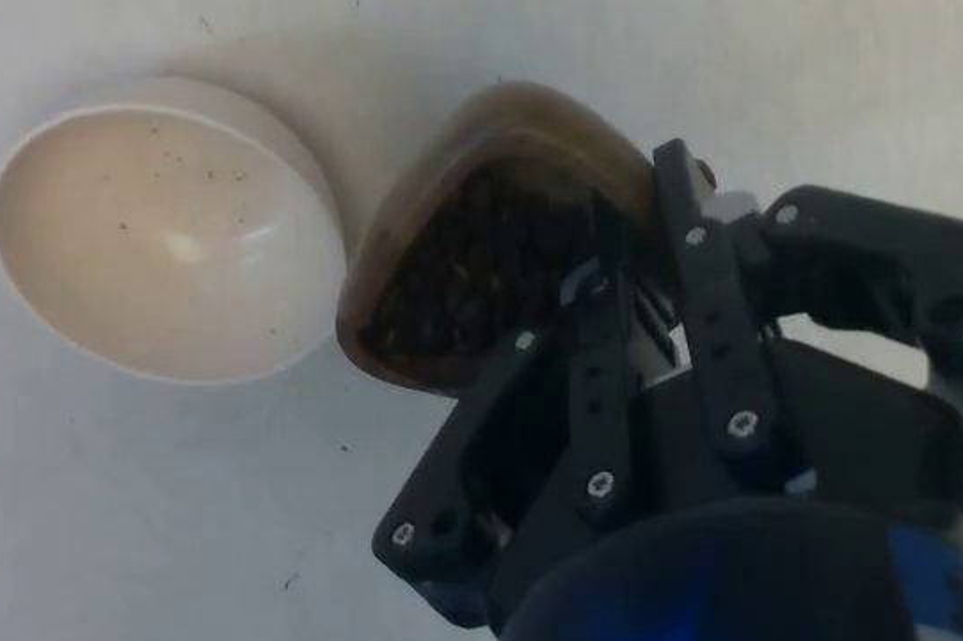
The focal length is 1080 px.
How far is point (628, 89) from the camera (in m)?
0.384
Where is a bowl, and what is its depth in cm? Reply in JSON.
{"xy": [160, 231], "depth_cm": 42.0}
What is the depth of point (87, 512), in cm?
55.0
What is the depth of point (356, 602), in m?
0.598
